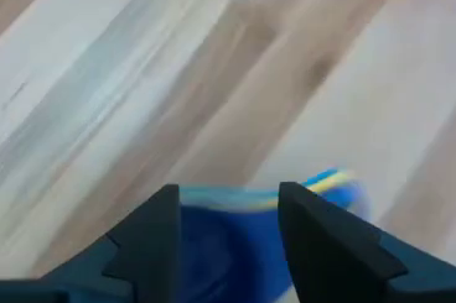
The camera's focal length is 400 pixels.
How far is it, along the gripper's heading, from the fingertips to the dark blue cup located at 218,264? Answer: About 11.0 cm, forward only.
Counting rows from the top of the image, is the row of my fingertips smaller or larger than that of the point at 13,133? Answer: The row number is larger for the fingertips.
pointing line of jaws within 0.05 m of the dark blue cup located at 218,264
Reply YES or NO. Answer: NO
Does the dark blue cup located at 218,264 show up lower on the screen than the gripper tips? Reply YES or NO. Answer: YES.
